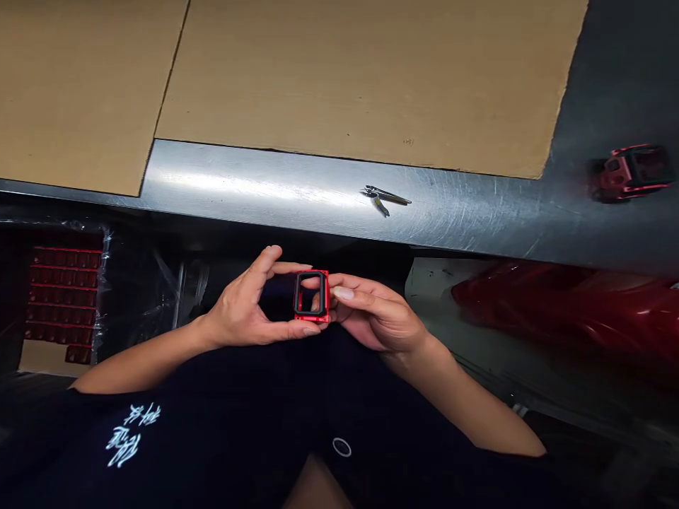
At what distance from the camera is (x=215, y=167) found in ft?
0.819

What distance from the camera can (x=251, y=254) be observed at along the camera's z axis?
0.806m

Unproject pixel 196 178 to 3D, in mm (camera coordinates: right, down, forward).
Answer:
(-178, -130, 244)

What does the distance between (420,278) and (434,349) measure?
1015 mm

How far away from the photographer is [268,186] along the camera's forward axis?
0.883ft

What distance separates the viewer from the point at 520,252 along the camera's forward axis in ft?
1.162

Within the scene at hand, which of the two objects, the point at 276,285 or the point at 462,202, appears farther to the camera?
the point at 462,202

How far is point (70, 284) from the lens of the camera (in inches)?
15.98

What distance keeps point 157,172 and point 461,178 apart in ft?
1.253

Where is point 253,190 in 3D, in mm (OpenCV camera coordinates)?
(-106, -109, 264)

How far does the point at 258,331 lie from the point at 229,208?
195mm

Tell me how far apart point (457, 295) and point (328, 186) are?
114.7 centimetres

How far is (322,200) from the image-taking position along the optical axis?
0.287 metres

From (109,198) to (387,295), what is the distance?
1.227 ft

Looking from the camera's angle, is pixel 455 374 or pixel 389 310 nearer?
pixel 389 310

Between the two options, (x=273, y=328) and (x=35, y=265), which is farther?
(x=35, y=265)

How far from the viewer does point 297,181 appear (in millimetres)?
277

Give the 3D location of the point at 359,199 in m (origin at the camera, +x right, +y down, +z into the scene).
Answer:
(0.023, -0.091, 0.299)

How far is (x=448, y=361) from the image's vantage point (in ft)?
0.866

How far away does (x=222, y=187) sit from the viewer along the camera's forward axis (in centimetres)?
25.4

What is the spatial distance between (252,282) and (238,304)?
29 mm
